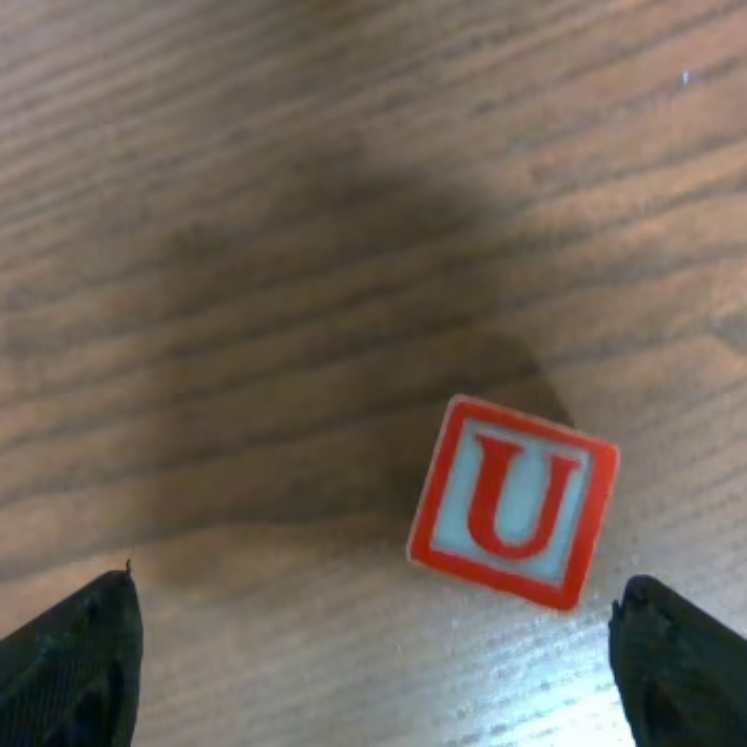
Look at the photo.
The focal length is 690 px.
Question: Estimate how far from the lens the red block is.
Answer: Approximately 4.6 inches.

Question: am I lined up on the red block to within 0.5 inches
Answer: No.

